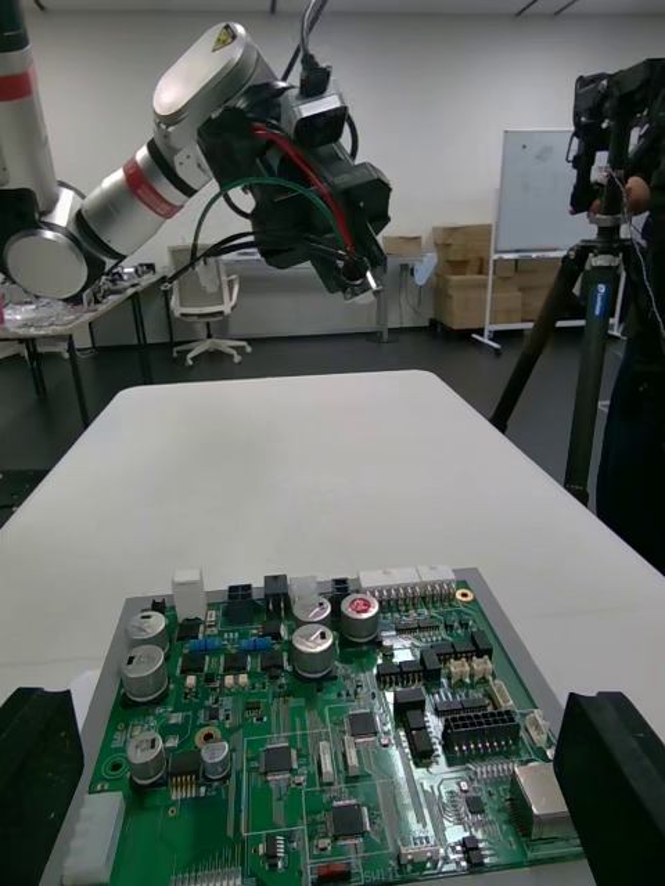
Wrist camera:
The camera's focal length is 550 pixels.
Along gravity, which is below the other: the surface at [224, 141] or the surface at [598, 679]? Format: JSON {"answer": "surface at [598, 679]"}
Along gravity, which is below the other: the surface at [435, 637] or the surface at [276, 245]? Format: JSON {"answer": "surface at [435, 637]"}
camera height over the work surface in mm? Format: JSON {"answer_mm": 324}
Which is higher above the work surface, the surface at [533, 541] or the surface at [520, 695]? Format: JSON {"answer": "surface at [520, 695]"}
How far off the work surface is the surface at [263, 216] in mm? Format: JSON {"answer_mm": 337}
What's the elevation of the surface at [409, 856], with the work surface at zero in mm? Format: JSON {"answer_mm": 145}
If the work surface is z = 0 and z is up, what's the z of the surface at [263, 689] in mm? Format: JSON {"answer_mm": 144}
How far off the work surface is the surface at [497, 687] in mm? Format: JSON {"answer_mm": 148}
